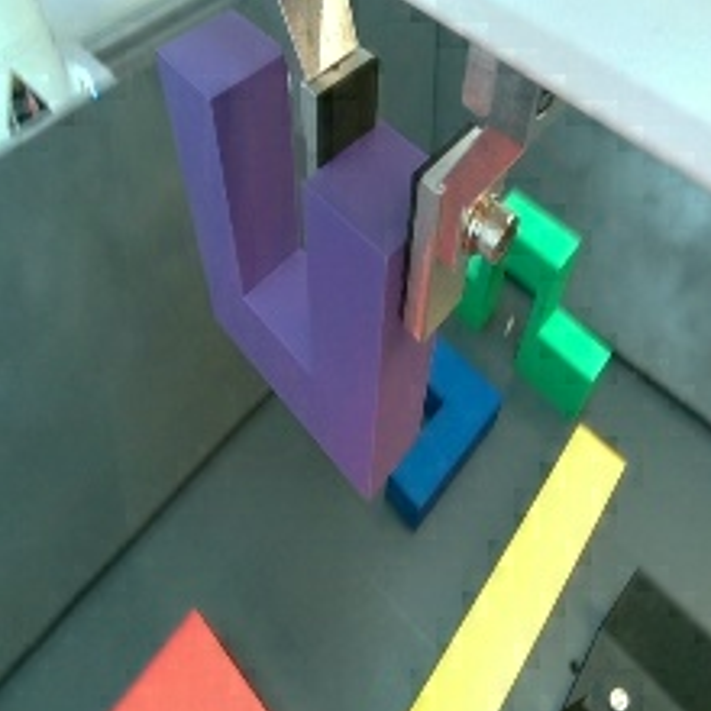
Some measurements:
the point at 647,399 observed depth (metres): 0.432
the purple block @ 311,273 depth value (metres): 0.148
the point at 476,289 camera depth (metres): 0.436
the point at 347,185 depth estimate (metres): 0.132
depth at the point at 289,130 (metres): 0.176
